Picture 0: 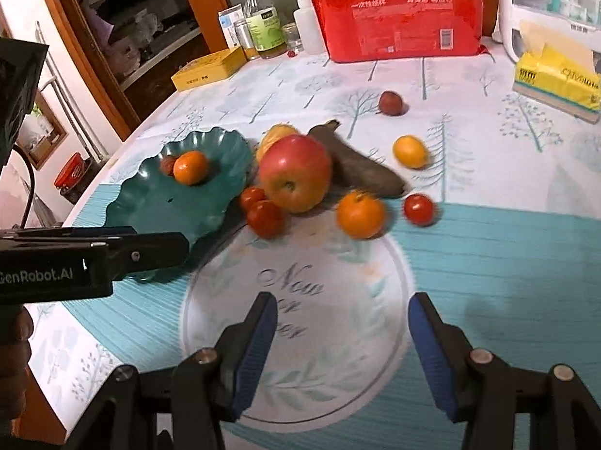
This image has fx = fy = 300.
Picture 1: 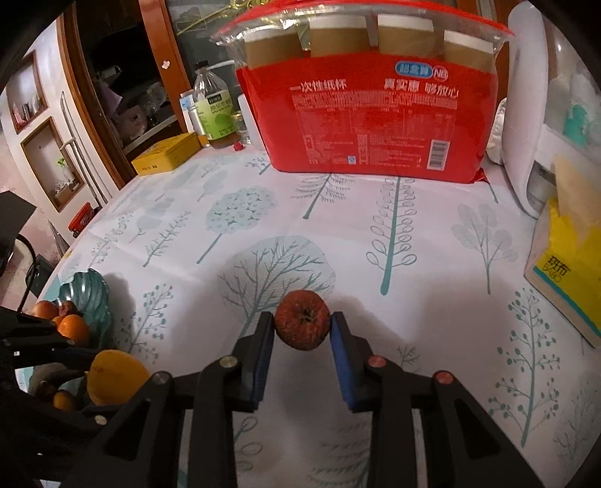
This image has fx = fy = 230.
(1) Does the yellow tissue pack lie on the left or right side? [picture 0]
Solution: Right
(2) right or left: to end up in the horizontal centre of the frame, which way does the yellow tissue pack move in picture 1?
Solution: Right
